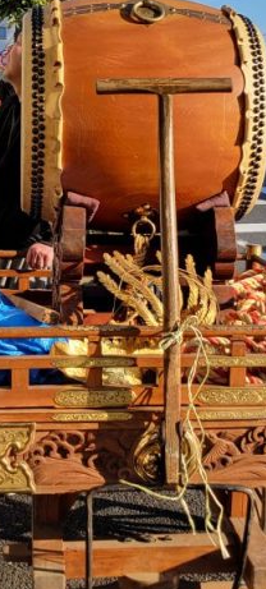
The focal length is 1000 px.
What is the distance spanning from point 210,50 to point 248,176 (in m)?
0.50

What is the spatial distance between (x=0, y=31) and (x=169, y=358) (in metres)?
73.3

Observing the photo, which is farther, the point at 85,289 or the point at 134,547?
the point at 85,289

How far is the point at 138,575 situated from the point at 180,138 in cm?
151

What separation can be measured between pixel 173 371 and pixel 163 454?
238mm

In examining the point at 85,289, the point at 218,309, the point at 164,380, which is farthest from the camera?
the point at 85,289

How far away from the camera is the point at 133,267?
3326 mm

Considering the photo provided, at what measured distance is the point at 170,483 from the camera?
268 centimetres

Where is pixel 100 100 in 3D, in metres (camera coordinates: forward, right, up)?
(3.46, -0.11, 0.68)

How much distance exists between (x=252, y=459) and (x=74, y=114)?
1.38 m

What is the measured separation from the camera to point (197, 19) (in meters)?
3.62

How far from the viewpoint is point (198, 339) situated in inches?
106

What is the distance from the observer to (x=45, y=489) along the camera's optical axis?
109 inches

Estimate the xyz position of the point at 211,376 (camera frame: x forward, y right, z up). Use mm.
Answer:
(2910, 229, -237)

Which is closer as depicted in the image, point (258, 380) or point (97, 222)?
point (258, 380)

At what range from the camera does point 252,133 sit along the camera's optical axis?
11.9 ft

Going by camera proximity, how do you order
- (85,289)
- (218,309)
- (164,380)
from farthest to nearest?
(85,289)
(218,309)
(164,380)

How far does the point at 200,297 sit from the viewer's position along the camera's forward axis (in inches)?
126

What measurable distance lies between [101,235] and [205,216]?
0.45 metres

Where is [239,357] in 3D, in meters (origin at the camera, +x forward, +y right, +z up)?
(2.74, 0.29, -0.17)

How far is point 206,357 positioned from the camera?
2694 millimetres

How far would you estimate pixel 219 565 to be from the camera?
2.99 meters

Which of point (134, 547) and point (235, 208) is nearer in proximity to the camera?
point (134, 547)
